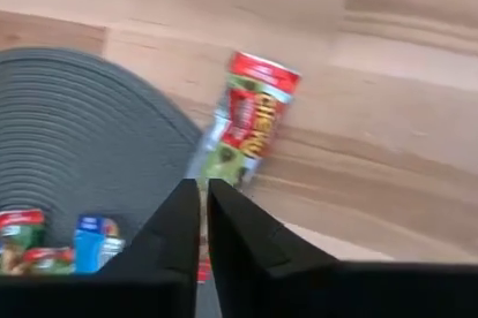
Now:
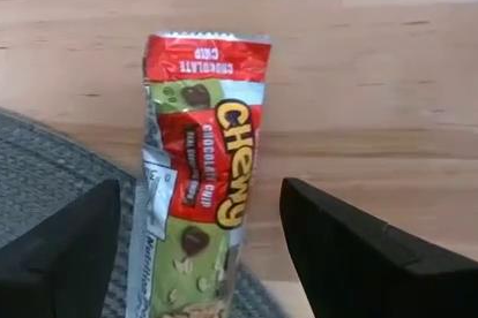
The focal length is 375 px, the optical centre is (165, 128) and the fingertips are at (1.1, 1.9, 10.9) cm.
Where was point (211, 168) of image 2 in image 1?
[246, 121]
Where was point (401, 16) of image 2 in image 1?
[361, 77]
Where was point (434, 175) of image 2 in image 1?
[363, 169]
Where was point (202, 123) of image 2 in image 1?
[248, 98]
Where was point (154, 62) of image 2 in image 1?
[234, 64]
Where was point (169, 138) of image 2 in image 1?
[230, 101]
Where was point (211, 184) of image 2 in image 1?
[244, 130]
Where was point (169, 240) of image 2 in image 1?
[215, 152]
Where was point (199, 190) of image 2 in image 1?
[237, 131]
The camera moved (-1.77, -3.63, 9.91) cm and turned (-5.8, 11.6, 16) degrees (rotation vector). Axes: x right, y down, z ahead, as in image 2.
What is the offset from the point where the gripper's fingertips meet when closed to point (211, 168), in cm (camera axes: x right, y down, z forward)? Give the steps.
In image 1: (246, 121)
Lens distortion: small
Corrected for the turn = (246, 121) rotated by (5.8, -11.6, -16) degrees = (160, 72)
Parallax in y = 72 - 168 = -96 px
Pixels from centre = 72 - 128 = -56 px
Depth = (focal length × move down - pixels from centre × move ahead) / parallax = (375 × (-3.63) - (-56) × 9.91) / (-96) = (-1361.25 - (-554.96)) / (-96) = -806.29 / (-96) = 8.4 cm
Right of the camera = (x - centre x) × depth / focal length = (211 - 165) × 8.4 / 375 = 1.0 cm
Down from the camera = (y - centre y) × depth / focal length = (168 - 128) × 8.4 / 375 = 0.9 cm
From the fingertips = (right, down, depth) - fingertips = (1.0, 0.9, 8.4) - (1.1, 1.9, 10.9) = (-0.1, -1.0, -2.5) cm
Is that point where the fingertips would close? maybe
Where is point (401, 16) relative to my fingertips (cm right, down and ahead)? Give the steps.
In image 1: (361, 77)
Lens distortion: small
Corrected for the turn = (361, 77) rotated by (5.8, -11.6, -16) degrees = (252, 4)
Parallax in x = 252 - 401 = -149 px
Pixels from centre = 252 - 165 = 87 px
Depth = (focal length × move right - pixels from centre × move ahead) / parallax = (375 × (-1.77) - 87 × 9.91) / (-149) = (-663.75 - 862.17) / (-149) = -1525.92 / (-149) = 10.2 cm
Right of the camera = (x - centre x) × depth / focal length = (401 - 165) × 10.2 / 375 = 6.4 cm
Down from the camera = (y - centre y) × depth / focal length = (16 - 128) × 10.2 / 375 = -3.0 cm
From the fingertips = (right, down, depth) - fingertips = (6.4, -3.0, 10.2) - (1.1, 1.9, 10.9) = (5.3, -4.9, -0.7) cm
Is that point where the fingertips would close? no
